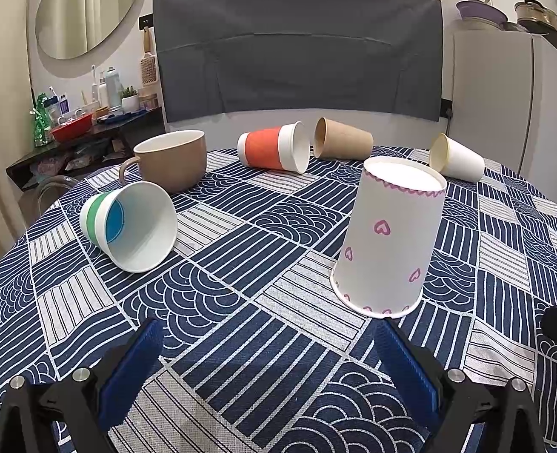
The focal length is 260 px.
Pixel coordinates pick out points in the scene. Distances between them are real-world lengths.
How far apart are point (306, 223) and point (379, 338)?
16.9 cm

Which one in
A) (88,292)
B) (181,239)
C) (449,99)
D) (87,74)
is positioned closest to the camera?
(88,292)

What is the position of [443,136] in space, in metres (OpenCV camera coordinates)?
(0.281, -0.160, 0.366)

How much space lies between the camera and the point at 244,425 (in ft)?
0.345

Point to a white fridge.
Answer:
[524,109]

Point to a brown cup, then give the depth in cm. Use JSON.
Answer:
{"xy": [342, 144], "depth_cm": 39.6}

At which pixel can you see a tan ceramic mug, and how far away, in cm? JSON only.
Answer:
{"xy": [172, 160], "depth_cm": 29.5}

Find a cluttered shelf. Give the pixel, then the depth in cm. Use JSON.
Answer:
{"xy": [89, 127], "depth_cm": 71.8}

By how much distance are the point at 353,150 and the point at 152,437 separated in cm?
43.6

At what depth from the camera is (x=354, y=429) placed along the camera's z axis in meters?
0.101

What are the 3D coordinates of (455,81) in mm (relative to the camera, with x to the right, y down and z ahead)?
(810, -683, 862)

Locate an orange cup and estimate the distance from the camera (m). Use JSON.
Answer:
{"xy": [275, 146], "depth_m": 0.346}

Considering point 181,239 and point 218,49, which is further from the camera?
point 218,49

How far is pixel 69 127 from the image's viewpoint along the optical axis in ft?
2.102

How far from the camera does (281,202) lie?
0.996ft

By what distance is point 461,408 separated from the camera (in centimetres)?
4.7

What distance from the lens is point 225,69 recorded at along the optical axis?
33.15 inches

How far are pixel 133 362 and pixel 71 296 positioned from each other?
0.169 m

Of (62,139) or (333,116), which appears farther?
(333,116)

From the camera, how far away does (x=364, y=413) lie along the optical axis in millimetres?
108

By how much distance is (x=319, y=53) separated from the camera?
82.1cm

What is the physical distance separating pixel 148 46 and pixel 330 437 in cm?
117.2

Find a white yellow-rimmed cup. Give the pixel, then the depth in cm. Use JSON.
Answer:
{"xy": [457, 162], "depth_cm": 35.2}
